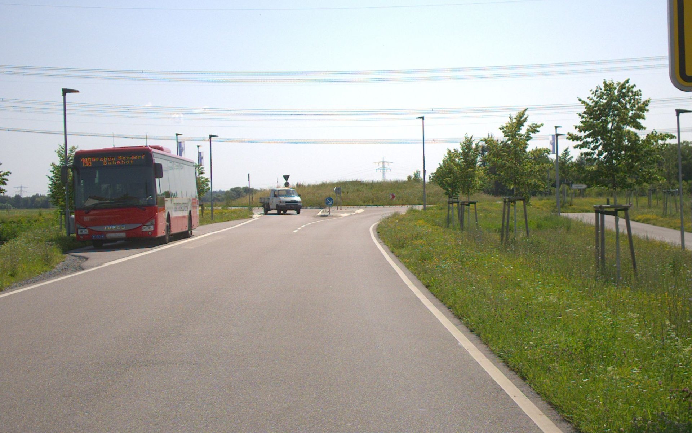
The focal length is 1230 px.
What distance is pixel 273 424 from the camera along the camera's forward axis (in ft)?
26.8

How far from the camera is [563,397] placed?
8.98 m

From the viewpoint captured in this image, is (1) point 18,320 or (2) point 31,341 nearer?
(2) point 31,341

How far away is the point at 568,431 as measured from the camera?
7.97m

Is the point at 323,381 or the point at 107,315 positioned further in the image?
the point at 107,315

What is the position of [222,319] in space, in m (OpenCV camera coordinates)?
(-1.46, 1.29, 14.98)

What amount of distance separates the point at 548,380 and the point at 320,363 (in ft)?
7.65

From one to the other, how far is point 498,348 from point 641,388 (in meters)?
3.79

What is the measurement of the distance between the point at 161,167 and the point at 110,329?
927 inches

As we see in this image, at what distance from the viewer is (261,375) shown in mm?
10343

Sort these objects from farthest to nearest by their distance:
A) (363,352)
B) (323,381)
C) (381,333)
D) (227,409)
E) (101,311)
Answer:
1. (101,311)
2. (381,333)
3. (363,352)
4. (323,381)
5. (227,409)

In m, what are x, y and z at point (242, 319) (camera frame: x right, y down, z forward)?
(-1.21, 1.28, 14.82)

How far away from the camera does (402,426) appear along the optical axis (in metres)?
8.15

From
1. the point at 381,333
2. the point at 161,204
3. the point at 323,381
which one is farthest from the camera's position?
the point at 161,204

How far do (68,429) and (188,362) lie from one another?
312 cm

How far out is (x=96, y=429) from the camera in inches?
315

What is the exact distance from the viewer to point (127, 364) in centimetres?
1094

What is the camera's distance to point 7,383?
9.94m

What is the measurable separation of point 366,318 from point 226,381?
521cm

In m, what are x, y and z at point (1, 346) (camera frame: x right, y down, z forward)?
(-3.42, 1.33, 12.35)

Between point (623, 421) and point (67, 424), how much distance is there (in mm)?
3554

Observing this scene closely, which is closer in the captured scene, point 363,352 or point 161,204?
point 363,352

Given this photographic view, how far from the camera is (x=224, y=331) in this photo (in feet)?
44.9
